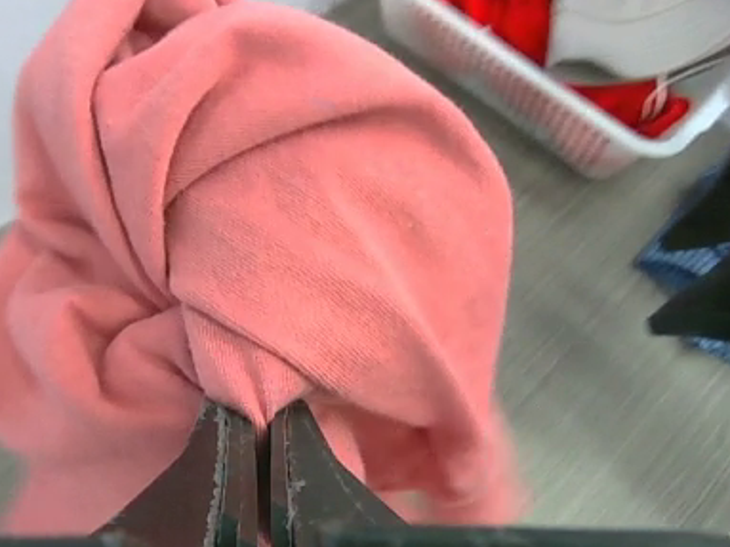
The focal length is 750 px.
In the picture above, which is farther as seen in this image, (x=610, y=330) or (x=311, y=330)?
(x=610, y=330)

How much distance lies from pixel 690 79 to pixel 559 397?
0.365m

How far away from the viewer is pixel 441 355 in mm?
137

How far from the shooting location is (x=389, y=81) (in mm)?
137

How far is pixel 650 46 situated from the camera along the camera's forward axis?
690 millimetres

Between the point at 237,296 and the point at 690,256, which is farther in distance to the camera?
the point at 690,256

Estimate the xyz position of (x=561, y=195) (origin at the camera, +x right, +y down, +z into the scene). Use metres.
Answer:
(0.185, -0.074, 0.745)

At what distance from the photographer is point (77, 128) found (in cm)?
13.0

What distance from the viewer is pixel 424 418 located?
14.4cm

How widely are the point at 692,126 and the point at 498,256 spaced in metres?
0.584

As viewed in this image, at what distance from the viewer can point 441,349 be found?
0.138 m

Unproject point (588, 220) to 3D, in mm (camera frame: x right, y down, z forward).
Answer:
(208, -49, 737)

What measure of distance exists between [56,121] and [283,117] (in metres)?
0.041

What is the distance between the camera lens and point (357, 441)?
146 mm

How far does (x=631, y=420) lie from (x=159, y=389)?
1.902 feet

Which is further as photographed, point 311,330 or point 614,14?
point 614,14

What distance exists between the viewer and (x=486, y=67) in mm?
710

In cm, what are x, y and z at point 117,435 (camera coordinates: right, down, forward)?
(-5.0, 3.3, 14.5)

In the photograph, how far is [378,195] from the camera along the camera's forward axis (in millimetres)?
139

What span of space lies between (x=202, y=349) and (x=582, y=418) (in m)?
0.564

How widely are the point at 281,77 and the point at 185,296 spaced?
0.042 metres
